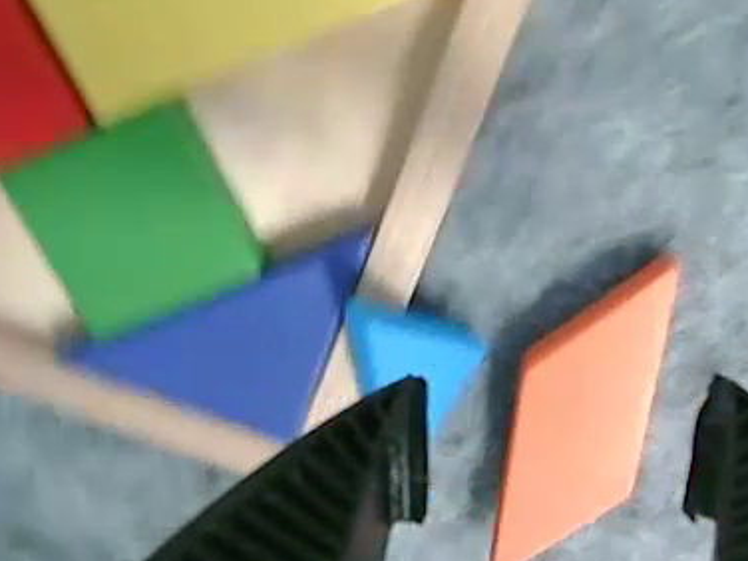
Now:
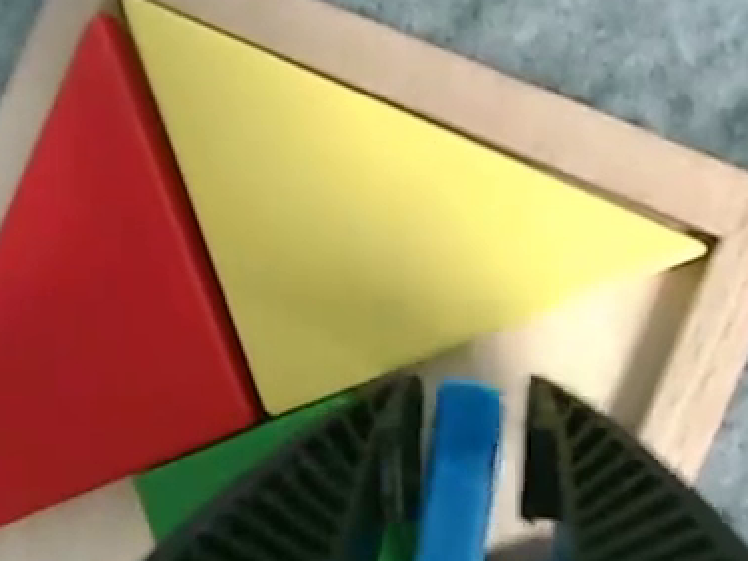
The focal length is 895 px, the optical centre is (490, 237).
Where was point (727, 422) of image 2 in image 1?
[484, 129]
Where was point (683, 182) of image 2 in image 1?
out of view
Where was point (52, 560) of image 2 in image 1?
out of view
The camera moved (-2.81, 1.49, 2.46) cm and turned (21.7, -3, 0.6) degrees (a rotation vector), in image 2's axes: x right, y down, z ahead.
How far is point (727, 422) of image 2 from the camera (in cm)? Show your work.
Same point in image 1: (484, 129)
Lens distortion: small
With the camera's turn undone = (484, 129) rotated by (-21.7, 3, -0.6) degrees = (533, 474)
Parallax in x = 533 − 727 = -194 px
Pixels from centre = 533 − 490 = 43 px
Depth = (focal length × move right − pixels from centre × move ahead) ÷ parallax = (895 × (-2.81) − 43 × 2.46) ÷ (-194) = (-2514.95 − 105.78) ÷ (-194) = -2620.73 ÷ (-194) = 13.5 cm
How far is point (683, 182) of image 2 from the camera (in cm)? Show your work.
Same point in image 1: out of view, so can't triangulate
Depth ≈ 13.1 cm
